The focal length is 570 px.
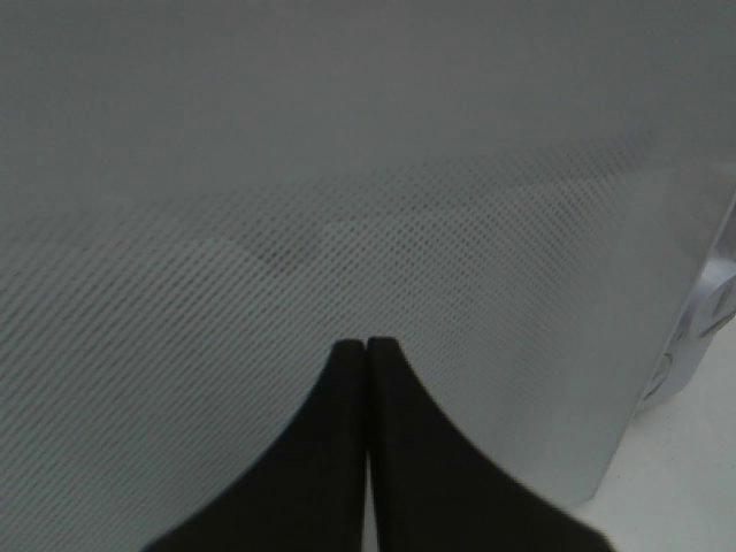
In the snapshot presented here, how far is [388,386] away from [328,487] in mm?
28

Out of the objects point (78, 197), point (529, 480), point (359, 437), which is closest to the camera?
point (359, 437)

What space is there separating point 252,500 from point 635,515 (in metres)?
0.287

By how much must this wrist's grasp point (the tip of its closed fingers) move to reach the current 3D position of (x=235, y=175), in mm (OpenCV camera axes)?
(-32, -50, 20)

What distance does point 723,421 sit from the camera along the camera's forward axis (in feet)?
1.093

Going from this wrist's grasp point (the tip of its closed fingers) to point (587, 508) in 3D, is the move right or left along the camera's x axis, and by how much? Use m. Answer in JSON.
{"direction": "right", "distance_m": 0.113}

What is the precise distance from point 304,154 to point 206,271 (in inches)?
1.58

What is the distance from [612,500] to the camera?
29.6 centimetres

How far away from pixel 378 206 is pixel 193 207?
5.0 centimetres

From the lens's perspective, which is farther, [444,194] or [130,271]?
[444,194]

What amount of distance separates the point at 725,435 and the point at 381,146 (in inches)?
11.69

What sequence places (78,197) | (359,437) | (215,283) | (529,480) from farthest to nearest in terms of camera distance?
(529,480), (215,283), (78,197), (359,437)

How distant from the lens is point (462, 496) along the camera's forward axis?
66 millimetres

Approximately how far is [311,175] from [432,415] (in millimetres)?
79

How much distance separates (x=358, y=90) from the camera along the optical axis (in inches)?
5.58

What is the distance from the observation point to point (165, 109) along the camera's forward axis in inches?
5.02

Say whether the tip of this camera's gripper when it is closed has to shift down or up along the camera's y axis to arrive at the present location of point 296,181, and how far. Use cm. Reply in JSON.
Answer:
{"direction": "up", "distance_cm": 5.0}

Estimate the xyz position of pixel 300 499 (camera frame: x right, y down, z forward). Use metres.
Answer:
(-0.008, 0.029, 0.066)

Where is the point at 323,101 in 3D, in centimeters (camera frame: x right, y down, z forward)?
(-1.0, -3.7, 14.0)

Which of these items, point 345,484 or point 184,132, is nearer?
point 345,484

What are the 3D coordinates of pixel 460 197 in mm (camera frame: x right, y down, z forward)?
(28, -16, 169)

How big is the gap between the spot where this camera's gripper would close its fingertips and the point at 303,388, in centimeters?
6.5

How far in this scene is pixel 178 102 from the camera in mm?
128

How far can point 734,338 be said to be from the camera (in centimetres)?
38.6

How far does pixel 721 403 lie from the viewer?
344 mm

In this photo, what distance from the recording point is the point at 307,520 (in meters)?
0.062

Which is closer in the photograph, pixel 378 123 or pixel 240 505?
pixel 240 505
